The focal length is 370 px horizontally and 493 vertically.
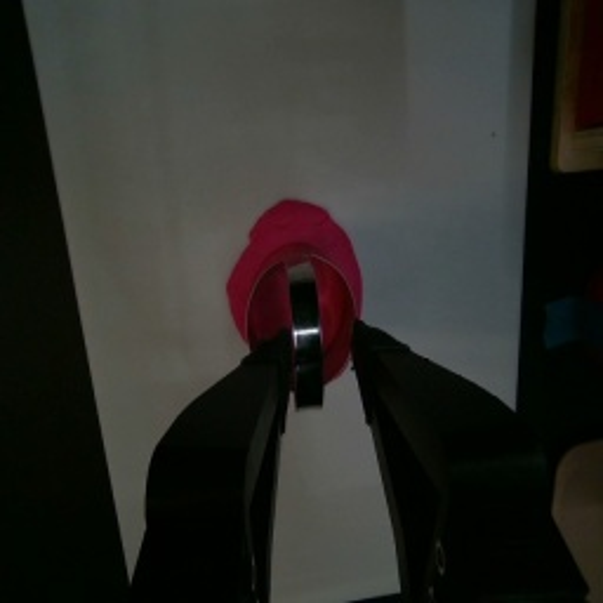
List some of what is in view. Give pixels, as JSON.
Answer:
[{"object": "dough", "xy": [264, 264]}]

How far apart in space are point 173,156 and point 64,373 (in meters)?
0.12

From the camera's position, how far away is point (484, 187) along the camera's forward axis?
221 mm

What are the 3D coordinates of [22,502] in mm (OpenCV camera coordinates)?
(-177, 96, 232)

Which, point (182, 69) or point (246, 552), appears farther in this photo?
point (182, 69)

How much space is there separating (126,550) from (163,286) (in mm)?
139

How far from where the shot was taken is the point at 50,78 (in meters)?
0.19

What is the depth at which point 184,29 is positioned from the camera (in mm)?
190

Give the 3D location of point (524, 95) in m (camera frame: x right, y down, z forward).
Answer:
(0.130, -0.090, 0.212)

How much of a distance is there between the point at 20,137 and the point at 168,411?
5.46 inches

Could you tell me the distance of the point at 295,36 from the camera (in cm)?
19.4

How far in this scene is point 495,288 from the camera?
0.765ft

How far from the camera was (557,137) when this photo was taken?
8.35 inches

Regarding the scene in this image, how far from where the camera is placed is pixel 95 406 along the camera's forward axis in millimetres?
225

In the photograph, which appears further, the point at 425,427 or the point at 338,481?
the point at 338,481

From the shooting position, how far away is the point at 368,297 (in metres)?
0.23

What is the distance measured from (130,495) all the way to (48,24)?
20.6cm

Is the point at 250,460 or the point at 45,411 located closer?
the point at 250,460
